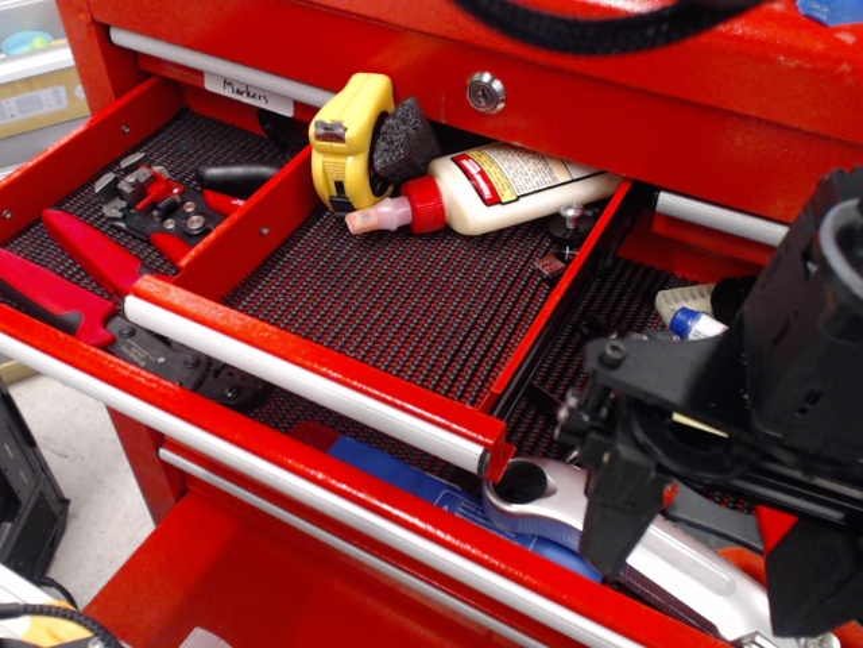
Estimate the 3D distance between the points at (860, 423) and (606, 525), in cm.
6.4
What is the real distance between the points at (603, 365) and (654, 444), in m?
0.02
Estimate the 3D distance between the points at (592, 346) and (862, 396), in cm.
5.4
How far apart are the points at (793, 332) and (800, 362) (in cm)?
1.0
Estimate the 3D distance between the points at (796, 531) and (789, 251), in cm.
8.5
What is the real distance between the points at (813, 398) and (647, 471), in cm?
3.9
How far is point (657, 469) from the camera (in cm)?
18.5
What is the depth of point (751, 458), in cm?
19.3
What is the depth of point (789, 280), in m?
0.18
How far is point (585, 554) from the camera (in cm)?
21.1
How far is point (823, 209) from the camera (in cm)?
17.2
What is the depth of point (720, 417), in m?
0.17
